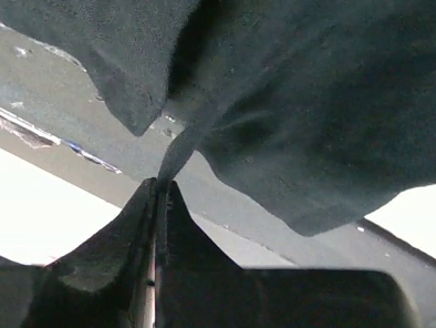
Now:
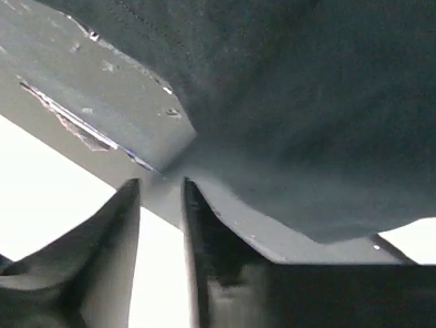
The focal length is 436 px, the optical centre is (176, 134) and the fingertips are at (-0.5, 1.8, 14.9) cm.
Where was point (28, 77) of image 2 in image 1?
out of view
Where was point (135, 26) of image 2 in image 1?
out of view
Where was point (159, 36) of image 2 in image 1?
[52, 7]
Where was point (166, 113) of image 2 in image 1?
[97, 99]
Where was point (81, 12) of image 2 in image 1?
out of view
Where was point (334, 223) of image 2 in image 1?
[310, 204]
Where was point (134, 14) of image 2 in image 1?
out of view
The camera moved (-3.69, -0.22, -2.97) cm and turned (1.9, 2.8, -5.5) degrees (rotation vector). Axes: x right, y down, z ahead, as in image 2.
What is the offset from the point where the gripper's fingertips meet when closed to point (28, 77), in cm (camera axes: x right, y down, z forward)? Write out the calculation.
Match in image 1: out of view, so can't triangulate
Estimated depth ~ 22.9 cm
Right of the camera = (x - centre x) * depth / focal length = (28 - 176) * 22.9 / 436 = -7.8 cm
Down from the camera = (y - centre y) * depth / focal length = (77 - 134) * 22.9 / 436 = -3.0 cm
Offset = (right, down, depth) - fingertips = (-7.8, -3.0, 22.9) - (-0.5, 1.8, 14.9) = (-7.3, -4.8, 8.0) cm
Between the fingers? no
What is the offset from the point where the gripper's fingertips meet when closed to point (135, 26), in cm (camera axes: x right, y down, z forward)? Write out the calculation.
Match in image 1: out of view, so can't triangulate
Estimated depth ~ 16.8 cm
Right of the camera = (x - centre x) * depth / focal length = (135 - 176) * 16.8 / 436 = -1.6 cm
Down from the camera = (y - centre y) * depth / focal length = (26 - 134) * 16.8 / 436 = -4.2 cm
Offset = (right, down, depth) - fingertips = (-1.6, -4.2, 16.8) - (-0.5, 1.8, 14.9) = (-1.1, -6.0, 1.9) cm
Between the fingers? no
